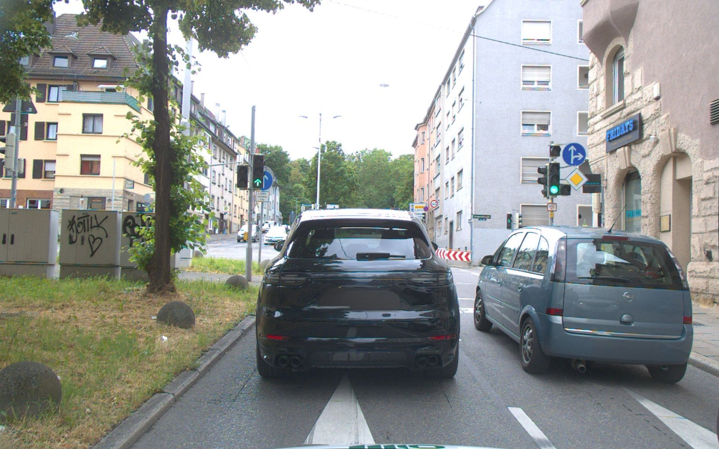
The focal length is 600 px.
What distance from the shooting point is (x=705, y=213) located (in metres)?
12.0

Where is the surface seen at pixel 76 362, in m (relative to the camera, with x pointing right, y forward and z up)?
(-2.71, 5.68, -1.27)

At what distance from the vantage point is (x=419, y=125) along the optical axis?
65464 millimetres

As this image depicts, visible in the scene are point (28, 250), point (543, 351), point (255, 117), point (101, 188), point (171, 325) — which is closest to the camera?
point (543, 351)

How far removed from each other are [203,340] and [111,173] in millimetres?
43351

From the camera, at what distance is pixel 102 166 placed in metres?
46.1

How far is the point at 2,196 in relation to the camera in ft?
161

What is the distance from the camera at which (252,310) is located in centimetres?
974

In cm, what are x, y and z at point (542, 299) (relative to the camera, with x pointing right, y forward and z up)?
(190, 650, -81)

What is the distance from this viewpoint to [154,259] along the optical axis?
9873 millimetres

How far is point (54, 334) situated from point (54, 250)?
6709 millimetres

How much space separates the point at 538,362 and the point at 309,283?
2763 mm

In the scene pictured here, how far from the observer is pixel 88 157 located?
4618 cm

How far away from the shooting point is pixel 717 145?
11.7m

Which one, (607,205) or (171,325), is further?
(607,205)

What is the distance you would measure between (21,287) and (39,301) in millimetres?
1853

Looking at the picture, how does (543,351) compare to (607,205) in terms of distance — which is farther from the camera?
(607,205)

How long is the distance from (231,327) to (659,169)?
10871 millimetres

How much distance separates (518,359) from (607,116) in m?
11.7

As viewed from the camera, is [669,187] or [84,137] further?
[84,137]

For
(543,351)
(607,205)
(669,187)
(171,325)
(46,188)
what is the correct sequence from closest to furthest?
(543,351), (171,325), (669,187), (607,205), (46,188)

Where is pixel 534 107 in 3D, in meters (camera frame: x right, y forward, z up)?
(10.19, 36.53, 6.50)

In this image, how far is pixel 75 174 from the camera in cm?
4611
